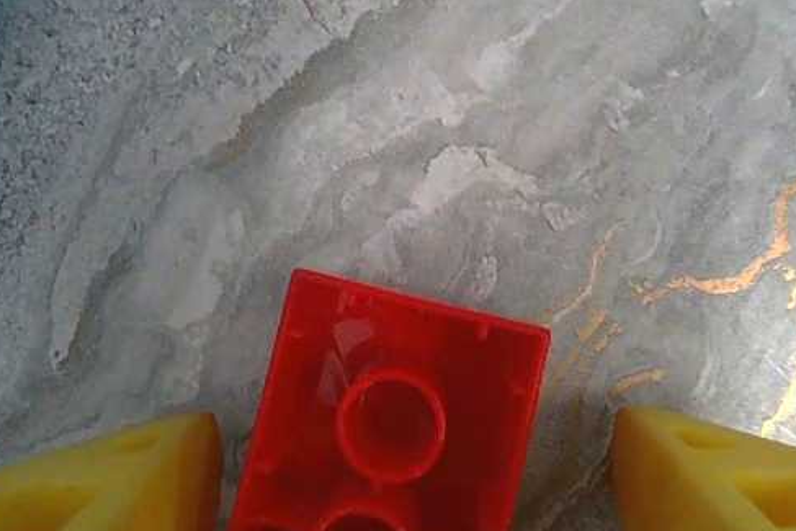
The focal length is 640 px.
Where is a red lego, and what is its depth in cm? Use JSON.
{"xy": [383, 469], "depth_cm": 7.4}
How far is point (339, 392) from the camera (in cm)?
7.7
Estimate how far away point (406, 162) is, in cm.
10.1
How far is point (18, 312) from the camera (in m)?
0.10
